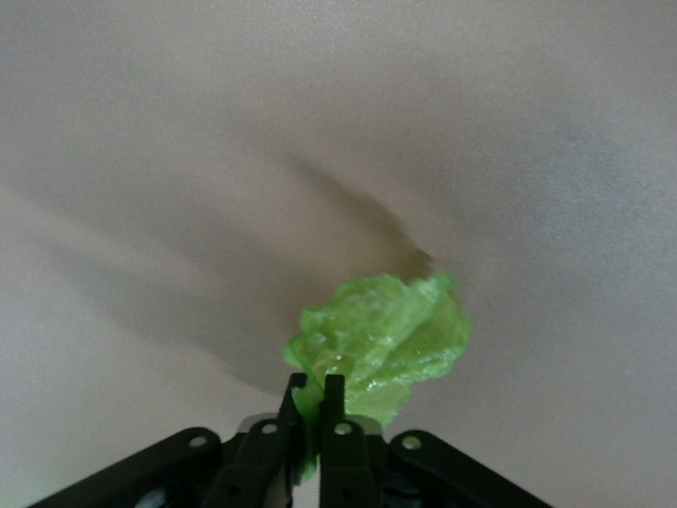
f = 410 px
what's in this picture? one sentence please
a black gripper is holding a crinkly green piece of lettuce over a plain, pale surface with soft shadows on it.
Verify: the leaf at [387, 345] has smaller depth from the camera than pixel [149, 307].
yes
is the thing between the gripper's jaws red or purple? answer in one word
green
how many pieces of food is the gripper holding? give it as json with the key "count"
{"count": 1}
